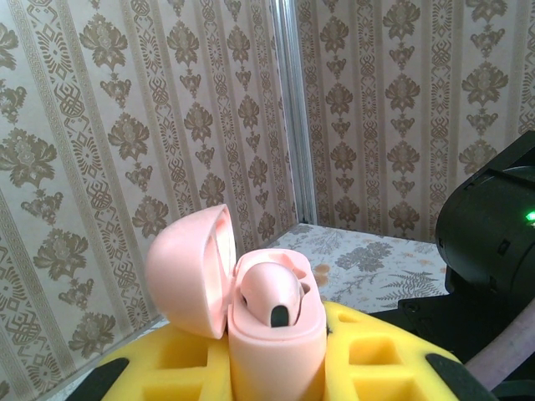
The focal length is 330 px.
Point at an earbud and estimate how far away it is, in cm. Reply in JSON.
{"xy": [272, 290], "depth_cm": 6.3}
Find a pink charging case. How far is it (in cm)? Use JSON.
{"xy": [194, 275], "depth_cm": 5.9}
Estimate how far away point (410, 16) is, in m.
0.598
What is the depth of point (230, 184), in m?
0.685
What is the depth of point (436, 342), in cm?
12.9
